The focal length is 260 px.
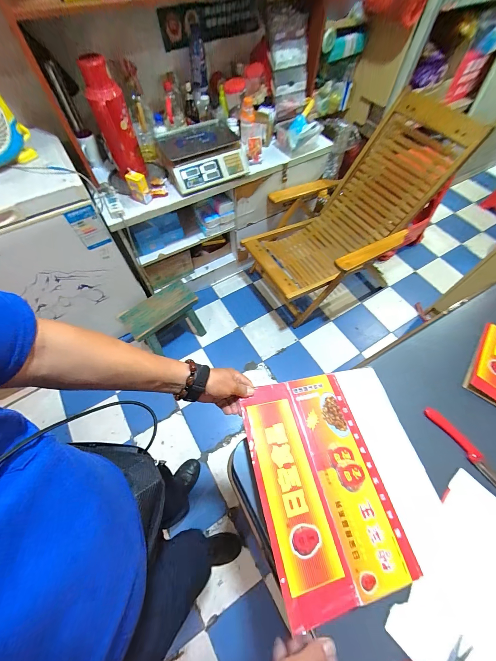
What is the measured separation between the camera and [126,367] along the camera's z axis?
351 millimetres

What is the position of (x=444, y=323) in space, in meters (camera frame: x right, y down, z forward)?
(0.488, -0.016, 0.635)

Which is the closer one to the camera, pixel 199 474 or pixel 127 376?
pixel 127 376

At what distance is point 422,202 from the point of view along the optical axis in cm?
116.6

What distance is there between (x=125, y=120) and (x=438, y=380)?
131.9 centimetres

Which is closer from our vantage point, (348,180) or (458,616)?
(458,616)

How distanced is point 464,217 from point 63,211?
2.60 metres

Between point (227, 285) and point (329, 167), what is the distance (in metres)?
0.95

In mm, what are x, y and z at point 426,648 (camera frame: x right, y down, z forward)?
(264, 471, 378)

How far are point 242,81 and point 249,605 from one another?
218.0 centimetres

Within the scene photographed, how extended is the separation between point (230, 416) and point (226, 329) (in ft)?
1.58

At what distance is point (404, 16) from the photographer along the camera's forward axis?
101.9 cm

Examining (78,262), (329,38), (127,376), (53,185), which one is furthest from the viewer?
(78,262)

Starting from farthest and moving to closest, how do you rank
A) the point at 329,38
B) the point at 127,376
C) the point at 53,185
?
the point at 329,38, the point at 53,185, the point at 127,376

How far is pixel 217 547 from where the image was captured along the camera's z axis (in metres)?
1.01

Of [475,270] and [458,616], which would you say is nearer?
[458,616]

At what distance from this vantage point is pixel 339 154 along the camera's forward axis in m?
1.51

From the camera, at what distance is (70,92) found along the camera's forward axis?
1027 mm

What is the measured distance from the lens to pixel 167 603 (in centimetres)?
41.5

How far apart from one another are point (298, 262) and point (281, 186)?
0.44 meters

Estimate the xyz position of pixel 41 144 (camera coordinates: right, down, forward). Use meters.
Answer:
(-0.734, -0.665, 0.911)

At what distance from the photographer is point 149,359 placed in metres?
0.38

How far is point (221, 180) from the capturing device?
1.07 metres
